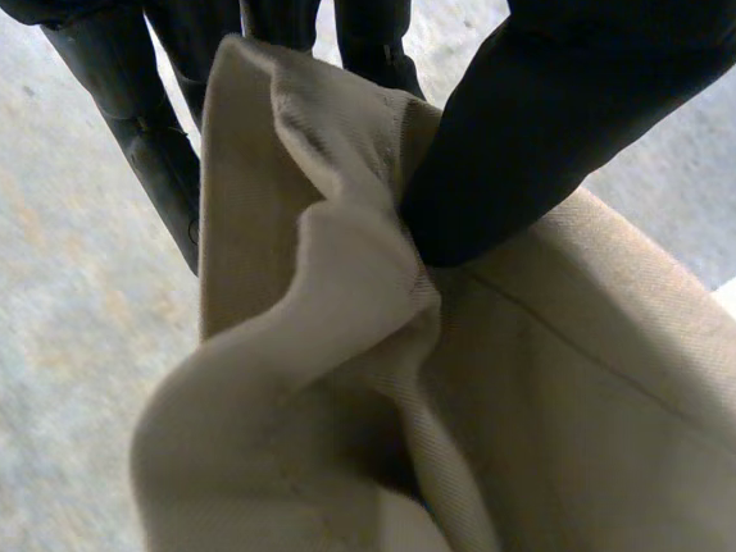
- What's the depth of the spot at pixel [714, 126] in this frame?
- Approximately 91.9 cm.
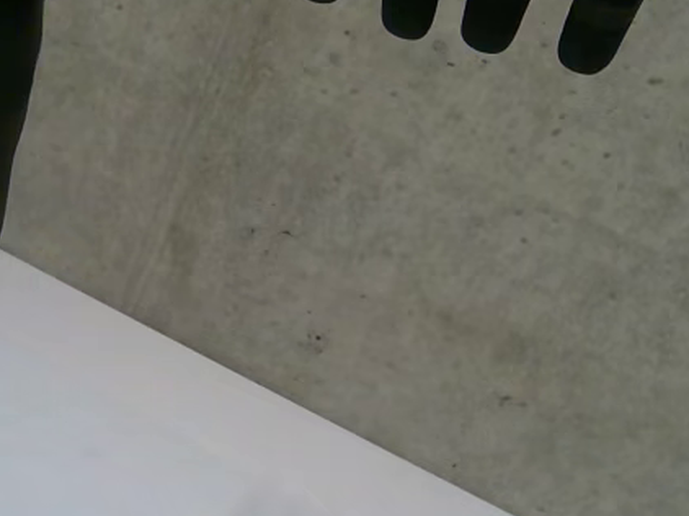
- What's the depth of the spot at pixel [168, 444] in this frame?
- Approximately 51.8 cm.
